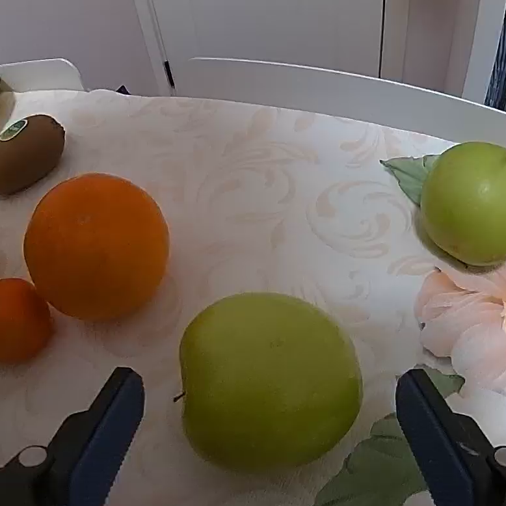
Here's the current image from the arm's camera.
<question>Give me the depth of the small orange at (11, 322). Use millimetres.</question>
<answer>134 millimetres</answer>
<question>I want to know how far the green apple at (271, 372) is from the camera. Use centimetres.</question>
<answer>9.3 centimetres</answer>
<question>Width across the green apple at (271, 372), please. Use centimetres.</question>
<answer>4.7 centimetres</answer>
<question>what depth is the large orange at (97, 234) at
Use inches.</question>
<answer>5.1 inches</answer>
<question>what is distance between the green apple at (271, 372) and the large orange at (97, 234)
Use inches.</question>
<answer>3.1 inches</answer>
